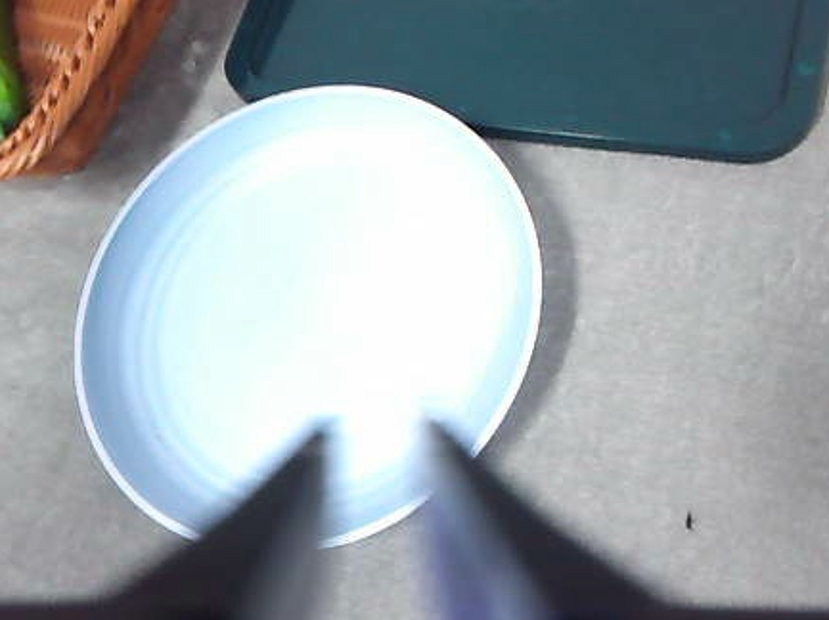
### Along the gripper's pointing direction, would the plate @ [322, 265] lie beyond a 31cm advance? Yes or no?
no

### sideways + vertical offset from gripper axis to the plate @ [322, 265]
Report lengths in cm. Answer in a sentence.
Aligning the claw with the plate @ [322, 265] in the gripper frame takes 2.5cm left and 6.2cm down.

